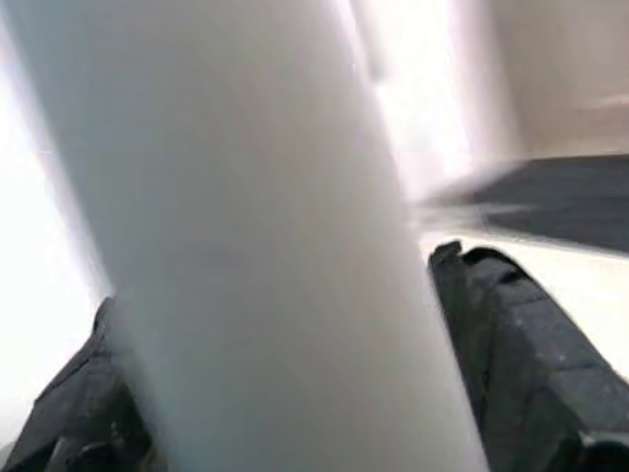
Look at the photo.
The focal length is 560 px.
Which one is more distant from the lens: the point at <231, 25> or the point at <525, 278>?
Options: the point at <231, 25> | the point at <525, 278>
the point at <525, 278>
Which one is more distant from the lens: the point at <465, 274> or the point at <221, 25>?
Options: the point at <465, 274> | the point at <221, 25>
the point at <465, 274>
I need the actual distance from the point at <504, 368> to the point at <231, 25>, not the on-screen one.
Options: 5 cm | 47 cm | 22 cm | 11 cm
5 cm
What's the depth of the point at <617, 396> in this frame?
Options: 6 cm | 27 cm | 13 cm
6 cm
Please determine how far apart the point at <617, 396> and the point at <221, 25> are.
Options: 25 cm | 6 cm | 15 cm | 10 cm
6 cm
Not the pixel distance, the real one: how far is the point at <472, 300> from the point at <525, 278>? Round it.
1 cm
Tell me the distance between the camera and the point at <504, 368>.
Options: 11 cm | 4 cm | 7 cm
7 cm
